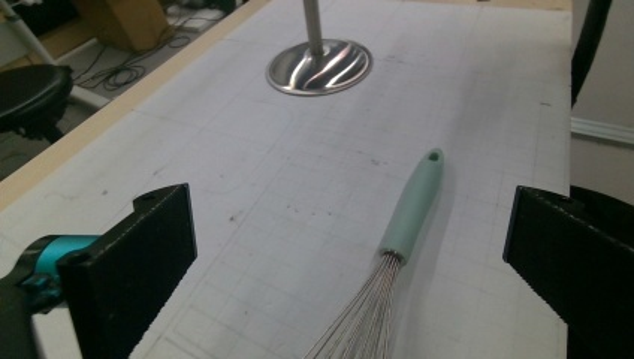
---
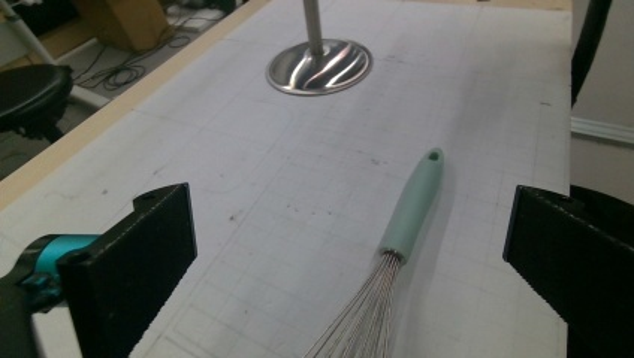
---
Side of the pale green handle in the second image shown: right.
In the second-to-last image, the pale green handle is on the right.
